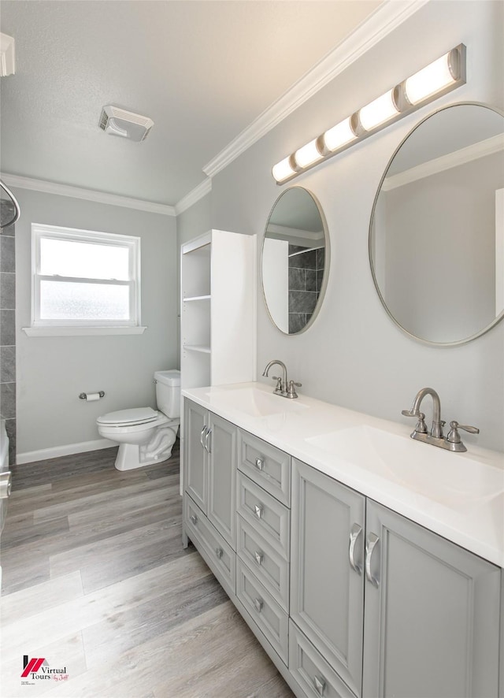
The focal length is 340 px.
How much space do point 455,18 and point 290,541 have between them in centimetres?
184

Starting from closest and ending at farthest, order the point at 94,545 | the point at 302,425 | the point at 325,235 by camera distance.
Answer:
the point at 302,425 → the point at 325,235 → the point at 94,545

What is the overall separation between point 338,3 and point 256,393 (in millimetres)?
1764

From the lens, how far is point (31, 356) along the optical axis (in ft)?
10.1

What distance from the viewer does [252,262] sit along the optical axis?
225 cm

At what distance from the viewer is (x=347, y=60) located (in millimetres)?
1556

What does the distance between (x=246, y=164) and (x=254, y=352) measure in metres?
1.28

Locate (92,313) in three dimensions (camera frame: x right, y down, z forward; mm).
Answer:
(-1568, -352, 3383)

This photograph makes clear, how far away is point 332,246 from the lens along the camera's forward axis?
167 centimetres

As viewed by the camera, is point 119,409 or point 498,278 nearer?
point 498,278

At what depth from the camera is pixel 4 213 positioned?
291cm

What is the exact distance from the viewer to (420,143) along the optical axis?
1263mm

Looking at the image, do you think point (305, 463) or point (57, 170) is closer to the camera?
point (305, 463)

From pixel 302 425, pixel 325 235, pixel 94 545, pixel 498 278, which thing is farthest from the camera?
pixel 94 545

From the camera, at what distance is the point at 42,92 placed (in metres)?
1.87

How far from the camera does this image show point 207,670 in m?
1.28

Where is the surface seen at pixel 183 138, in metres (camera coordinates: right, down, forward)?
(-0.47, -1.42, 2.32)

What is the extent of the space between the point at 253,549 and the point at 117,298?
287 cm

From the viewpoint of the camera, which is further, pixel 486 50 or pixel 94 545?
pixel 94 545

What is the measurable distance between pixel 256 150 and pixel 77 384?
8.52 feet

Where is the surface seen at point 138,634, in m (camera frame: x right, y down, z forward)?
(-0.47, 1.18, 1.42)

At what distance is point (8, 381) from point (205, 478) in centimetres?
230

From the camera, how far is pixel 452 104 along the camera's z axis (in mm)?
1161
